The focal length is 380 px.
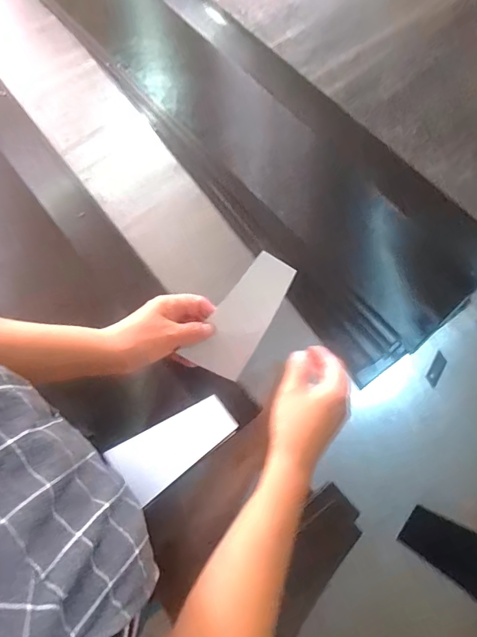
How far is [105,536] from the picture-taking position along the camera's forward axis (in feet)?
0.822

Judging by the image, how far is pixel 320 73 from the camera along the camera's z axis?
0.642 m

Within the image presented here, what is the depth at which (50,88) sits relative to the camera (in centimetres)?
73.5

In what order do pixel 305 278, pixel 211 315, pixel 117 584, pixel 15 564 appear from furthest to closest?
1. pixel 305 278
2. pixel 211 315
3. pixel 117 584
4. pixel 15 564

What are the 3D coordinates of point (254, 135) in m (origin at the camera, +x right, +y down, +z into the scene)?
(0.024, -0.275, 0.573)

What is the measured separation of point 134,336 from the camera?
37.1 centimetres

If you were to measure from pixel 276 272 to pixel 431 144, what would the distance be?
388 mm

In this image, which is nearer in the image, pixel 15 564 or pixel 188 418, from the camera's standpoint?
pixel 15 564

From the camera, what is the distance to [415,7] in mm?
682

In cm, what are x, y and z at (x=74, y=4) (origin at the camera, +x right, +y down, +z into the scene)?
(-31.4, -60.1, 73.1)

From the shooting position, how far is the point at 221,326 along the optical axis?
0.432 meters

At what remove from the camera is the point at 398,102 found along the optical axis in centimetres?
62.4

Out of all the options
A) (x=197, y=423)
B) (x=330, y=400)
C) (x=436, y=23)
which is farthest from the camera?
(x=436, y=23)

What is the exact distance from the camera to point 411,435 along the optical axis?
489 millimetres

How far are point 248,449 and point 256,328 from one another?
159 millimetres

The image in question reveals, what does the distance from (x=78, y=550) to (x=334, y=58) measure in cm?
76.8

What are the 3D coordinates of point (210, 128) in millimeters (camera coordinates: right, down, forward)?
(-43, -294, 591)

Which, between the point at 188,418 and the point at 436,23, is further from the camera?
the point at 436,23

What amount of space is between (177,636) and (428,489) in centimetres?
33.2

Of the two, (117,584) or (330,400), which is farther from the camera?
(330,400)

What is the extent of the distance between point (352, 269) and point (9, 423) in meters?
0.463

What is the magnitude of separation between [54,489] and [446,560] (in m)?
0.449

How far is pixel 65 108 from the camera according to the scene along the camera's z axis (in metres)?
0.739
